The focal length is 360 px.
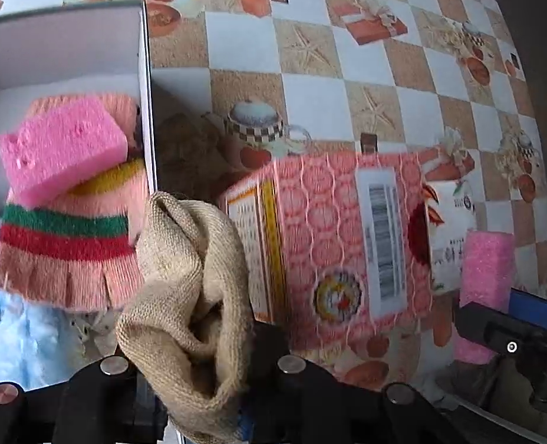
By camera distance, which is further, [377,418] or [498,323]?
[498,323]

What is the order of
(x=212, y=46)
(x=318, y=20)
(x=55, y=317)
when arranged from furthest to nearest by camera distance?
1. (x=318, y=20)
2. (x=212, y=46)
3. (x=55, y=317)

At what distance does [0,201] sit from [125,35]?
0.156 meters

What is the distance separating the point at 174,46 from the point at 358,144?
18.7cm

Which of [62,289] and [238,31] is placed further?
[238,31]

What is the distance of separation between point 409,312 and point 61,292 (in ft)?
0.604

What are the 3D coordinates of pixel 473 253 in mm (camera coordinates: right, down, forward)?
(107, 17, 170)

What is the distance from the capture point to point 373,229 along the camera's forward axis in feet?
0.490

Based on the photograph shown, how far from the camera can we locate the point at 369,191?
150 millimetres

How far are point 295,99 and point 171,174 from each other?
0.130 meters

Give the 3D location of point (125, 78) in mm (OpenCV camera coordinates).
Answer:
(-115, -116, 256)

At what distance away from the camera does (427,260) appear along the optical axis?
0.162m

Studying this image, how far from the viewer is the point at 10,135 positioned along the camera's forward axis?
16.1 centimetres

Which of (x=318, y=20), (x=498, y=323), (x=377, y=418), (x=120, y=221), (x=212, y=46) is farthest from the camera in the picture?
(x=318, y=20)

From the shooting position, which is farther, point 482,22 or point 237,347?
point 482,22

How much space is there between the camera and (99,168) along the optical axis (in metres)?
0.186

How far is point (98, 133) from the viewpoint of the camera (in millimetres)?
180

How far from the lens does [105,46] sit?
21.1 cm

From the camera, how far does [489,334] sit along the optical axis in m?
0.152

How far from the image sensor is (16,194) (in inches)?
6.01

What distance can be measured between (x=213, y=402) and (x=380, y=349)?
287mm

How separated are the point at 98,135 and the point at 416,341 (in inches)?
13.19

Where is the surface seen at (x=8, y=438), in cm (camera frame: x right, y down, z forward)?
(-4.9, 4.4, 4.7)
